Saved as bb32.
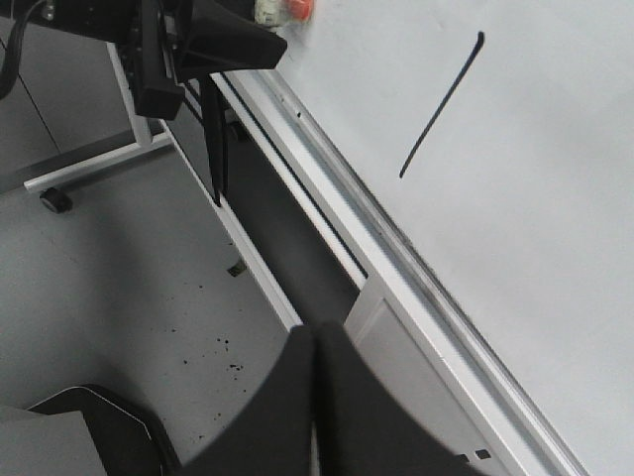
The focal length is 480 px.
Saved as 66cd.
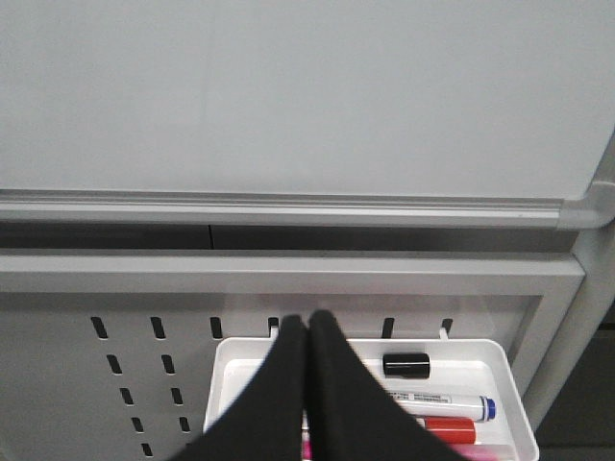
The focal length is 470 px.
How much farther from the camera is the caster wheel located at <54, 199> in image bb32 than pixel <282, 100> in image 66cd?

38.1 inches

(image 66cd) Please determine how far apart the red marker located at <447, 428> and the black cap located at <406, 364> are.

about 1.9 inches

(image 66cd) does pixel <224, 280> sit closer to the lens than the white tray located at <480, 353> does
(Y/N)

Y

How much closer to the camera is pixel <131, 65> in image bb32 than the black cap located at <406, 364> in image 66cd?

3.4 inches

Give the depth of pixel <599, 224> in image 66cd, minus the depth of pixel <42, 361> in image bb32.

-29.1 inches

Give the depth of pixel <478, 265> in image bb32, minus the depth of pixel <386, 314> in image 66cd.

-3.7 inches

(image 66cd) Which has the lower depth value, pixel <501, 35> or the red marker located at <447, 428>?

pixel <501, 35>

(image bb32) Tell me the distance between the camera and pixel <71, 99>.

about 41.7 inches

